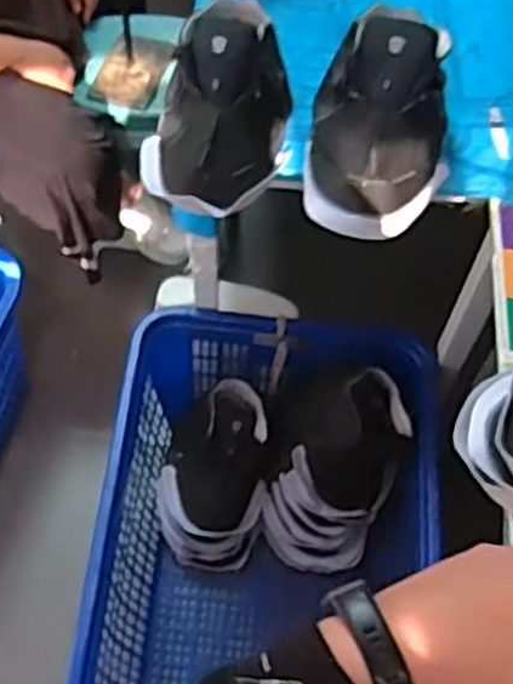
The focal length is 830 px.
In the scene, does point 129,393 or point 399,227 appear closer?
point 399,227

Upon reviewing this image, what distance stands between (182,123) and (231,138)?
0.078 meters

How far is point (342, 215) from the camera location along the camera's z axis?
1.060 metres

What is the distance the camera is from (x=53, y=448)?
69.14 inches

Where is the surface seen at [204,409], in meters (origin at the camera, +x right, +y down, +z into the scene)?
(-0.094, 0.121, 1.490)

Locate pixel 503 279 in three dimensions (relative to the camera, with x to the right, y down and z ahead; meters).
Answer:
(0.295, -0.074, 1.013)

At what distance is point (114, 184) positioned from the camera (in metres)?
1.472

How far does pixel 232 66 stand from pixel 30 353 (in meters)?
0.923

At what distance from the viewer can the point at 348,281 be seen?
1.703m

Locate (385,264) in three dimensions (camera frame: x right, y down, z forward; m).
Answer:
(0.254, -0.153, 1.671)

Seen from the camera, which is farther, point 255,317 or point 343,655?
point 255,317

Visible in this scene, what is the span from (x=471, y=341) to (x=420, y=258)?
1.095ft

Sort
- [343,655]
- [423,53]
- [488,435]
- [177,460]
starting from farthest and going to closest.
[177,460] → [423,53] → [488,435] → [343,655]

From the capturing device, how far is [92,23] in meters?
1.677

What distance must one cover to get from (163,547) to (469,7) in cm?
106.7

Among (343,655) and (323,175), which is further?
(323,175)

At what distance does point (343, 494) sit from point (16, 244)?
85.0cm

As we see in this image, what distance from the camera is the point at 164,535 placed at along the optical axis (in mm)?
1583

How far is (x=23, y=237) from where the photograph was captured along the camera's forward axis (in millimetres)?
1728

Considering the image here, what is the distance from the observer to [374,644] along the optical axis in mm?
362

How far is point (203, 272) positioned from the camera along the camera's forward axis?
1314 millimetres

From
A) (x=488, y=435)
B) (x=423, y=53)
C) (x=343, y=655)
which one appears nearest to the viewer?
(x=343, y=655)

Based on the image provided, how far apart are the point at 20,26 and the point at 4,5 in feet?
0.143
